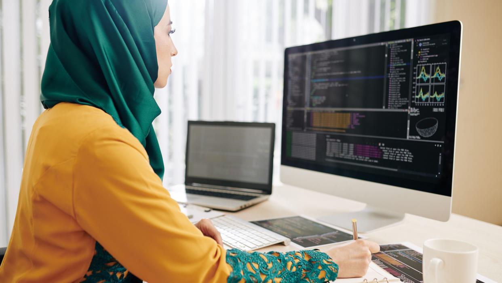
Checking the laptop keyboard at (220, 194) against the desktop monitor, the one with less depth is the desktop monitor.
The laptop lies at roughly 1.68 meters from the camera.
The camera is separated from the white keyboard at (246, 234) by 1.26 meters.
